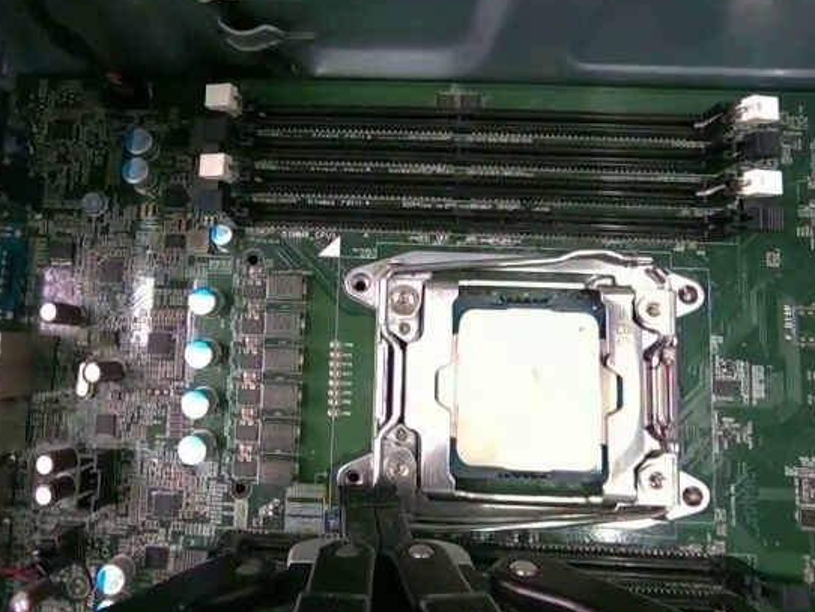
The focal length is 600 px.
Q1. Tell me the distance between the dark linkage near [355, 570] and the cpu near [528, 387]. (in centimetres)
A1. Approximately 8.1 cm.

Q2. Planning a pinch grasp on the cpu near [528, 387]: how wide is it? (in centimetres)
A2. Best guess: 4.4 cm.

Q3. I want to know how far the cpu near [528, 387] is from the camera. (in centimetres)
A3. Somewhere near 16.2 cm.

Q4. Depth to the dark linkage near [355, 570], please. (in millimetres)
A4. Close to 101 mm.

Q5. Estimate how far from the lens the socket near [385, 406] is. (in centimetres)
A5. Around 16.7 cm.

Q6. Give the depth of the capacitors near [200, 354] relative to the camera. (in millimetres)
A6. Estimated at 166 mm.

